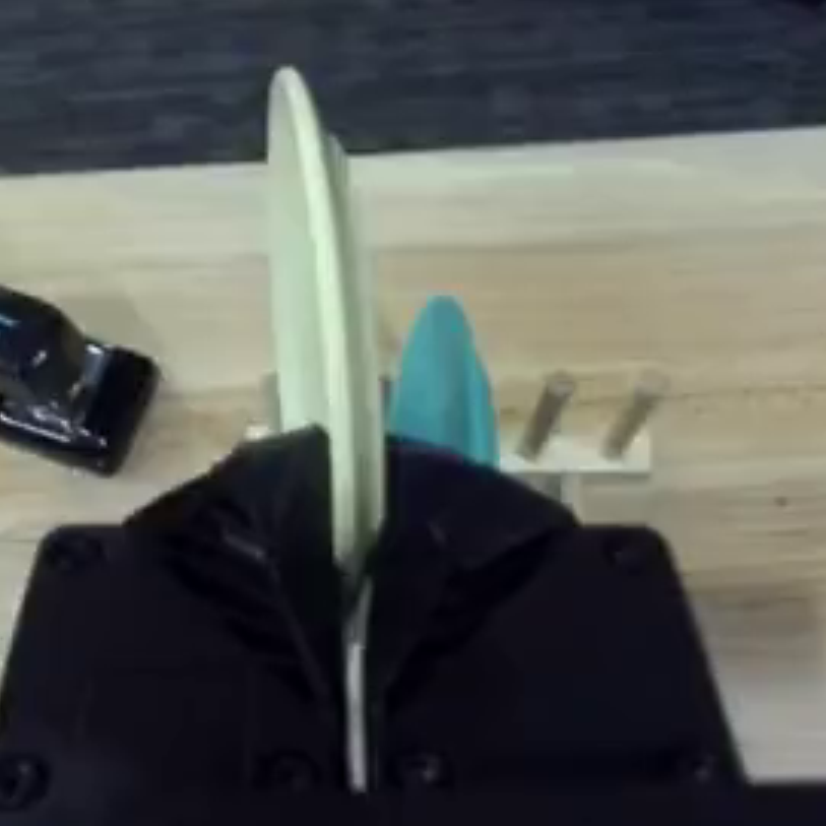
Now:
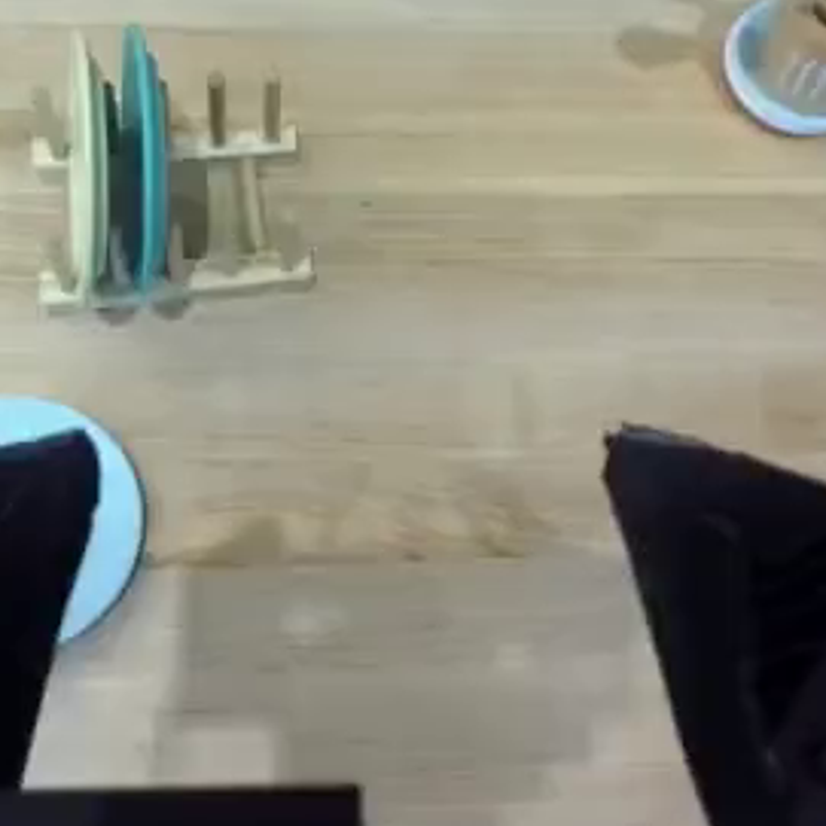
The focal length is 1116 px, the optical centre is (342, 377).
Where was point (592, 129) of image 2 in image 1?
out of view
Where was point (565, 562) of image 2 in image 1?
out of view
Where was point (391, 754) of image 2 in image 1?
out of view
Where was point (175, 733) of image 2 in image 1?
out of view
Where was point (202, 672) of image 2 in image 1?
out of view
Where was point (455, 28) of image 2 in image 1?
out of view
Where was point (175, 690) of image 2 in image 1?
out of view
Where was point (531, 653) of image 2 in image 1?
out of view
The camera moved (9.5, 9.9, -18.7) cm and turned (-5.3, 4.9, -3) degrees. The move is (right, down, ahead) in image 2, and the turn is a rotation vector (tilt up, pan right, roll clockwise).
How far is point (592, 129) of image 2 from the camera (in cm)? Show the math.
In image 1: out of view, so can't triangulate
Depth ≈ 57.8 cm
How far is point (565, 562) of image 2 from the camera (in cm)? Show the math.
In image 1: out of view, so can't triangulate
Depth ≈ 51.3 cm
